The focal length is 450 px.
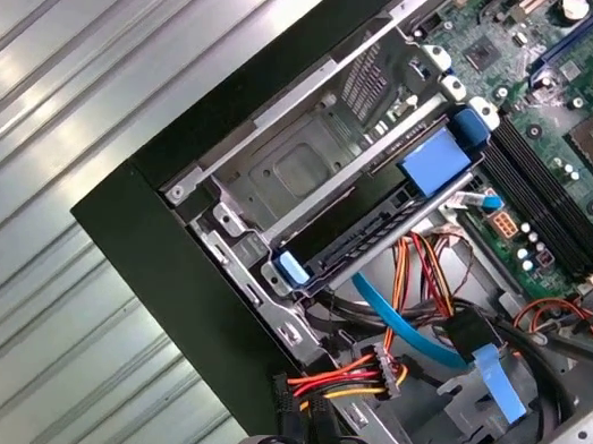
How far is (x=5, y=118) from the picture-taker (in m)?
0.36

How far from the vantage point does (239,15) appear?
14.77 inches

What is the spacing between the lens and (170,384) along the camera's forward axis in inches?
14.24

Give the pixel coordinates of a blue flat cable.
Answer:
(399, 321)

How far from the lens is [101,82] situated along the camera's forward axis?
0.37 meters

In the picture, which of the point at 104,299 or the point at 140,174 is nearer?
the point at 140,174

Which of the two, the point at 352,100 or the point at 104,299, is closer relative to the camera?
the point at 352,100

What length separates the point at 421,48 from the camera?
21.3 centimetres

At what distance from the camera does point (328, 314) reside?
0.31m

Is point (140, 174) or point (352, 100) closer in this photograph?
point (140, 174)

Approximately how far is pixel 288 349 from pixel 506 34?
30.8cm

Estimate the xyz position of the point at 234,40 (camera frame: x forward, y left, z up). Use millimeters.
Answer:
(374, 52, 150)

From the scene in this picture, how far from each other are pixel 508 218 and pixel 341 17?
220 mm

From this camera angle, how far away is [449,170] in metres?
0.21

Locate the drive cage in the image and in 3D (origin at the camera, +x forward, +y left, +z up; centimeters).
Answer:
(297,173), at (36.7, -0.1, 3.9)

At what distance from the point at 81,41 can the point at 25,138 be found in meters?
0.09

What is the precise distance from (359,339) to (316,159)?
149 mm

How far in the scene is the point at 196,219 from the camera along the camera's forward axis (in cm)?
19.9

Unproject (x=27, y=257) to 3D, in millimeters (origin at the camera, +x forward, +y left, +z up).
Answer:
(364, 226, -30)
